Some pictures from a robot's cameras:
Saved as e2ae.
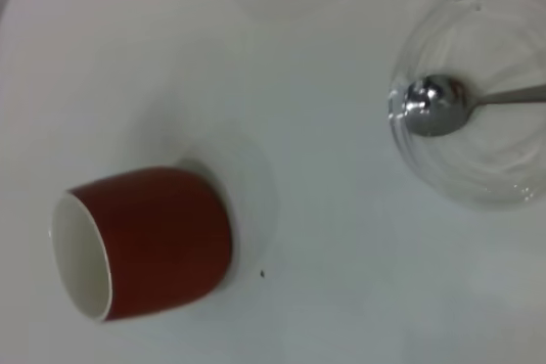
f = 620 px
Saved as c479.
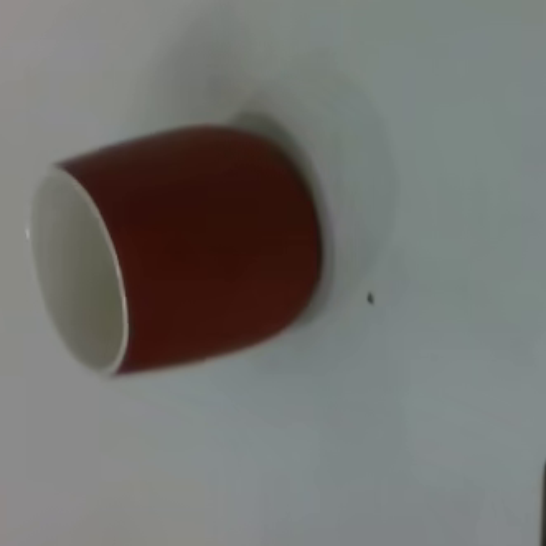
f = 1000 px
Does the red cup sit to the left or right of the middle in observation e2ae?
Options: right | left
left

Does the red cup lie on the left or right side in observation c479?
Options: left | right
left

